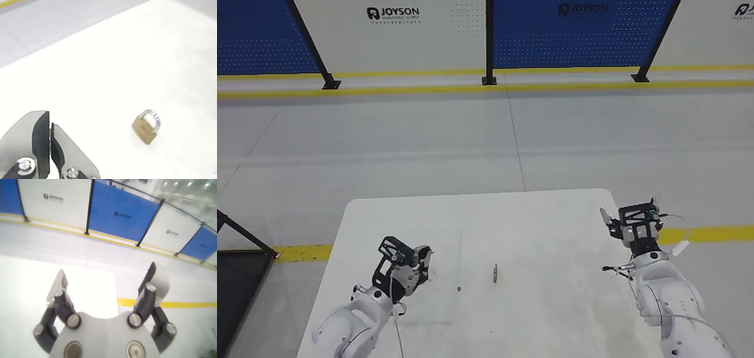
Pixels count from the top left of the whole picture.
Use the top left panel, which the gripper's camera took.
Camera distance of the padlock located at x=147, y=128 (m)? I'd say 0.320 metres.
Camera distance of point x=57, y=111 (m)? I'd say 0.349 metres.
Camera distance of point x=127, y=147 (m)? I'd say 0.327 metres.
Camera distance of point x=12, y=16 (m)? I'd say 1.656 metres.
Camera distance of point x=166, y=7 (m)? I'd say 0.658 metres.
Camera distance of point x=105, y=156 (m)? I'd say 0.306 metres.
